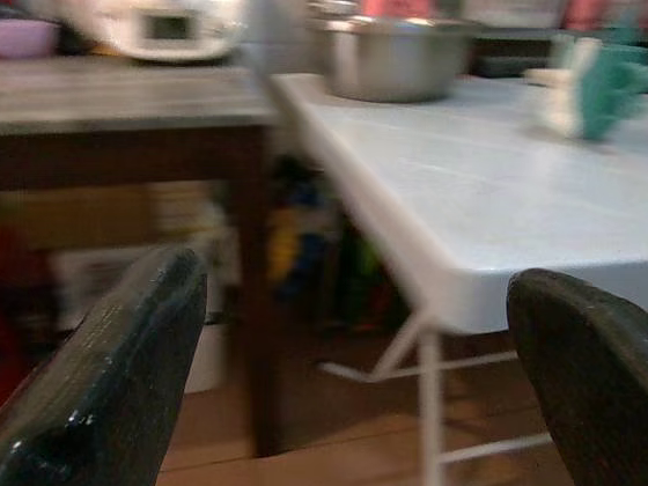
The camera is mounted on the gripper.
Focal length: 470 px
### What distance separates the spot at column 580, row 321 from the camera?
76 mm.

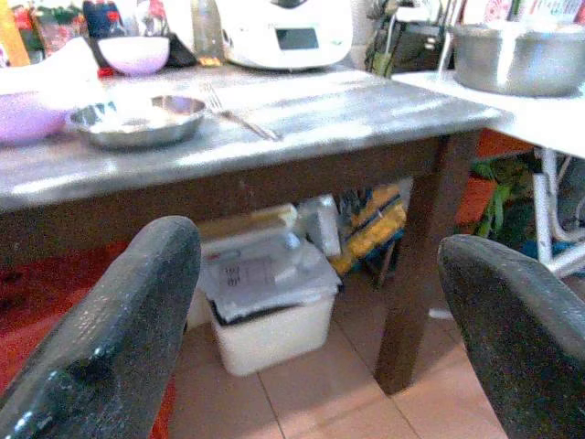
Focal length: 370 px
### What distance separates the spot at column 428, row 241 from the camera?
669 mm.

